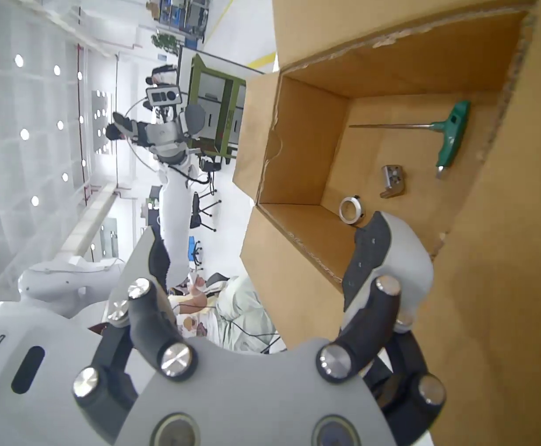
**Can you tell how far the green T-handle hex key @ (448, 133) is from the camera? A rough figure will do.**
24 cm

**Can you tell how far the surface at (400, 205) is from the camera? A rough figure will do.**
31 cm

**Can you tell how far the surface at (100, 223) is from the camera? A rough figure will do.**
536 cm

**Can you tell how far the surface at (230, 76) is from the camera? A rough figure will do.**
157 cm

